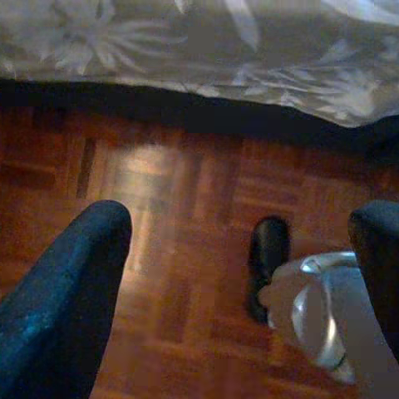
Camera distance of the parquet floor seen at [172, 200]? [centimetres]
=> Roughly 69.3 cm from the viewpoint.
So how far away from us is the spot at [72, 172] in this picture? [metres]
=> It's about 0.711 m away.
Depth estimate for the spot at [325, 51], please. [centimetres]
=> Approximately 26.5 cm.
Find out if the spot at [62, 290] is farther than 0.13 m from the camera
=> no
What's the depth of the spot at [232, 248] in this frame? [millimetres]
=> It's 681 mm away.
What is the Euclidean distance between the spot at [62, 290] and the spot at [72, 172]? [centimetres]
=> About 69.3 cm, straight-line.
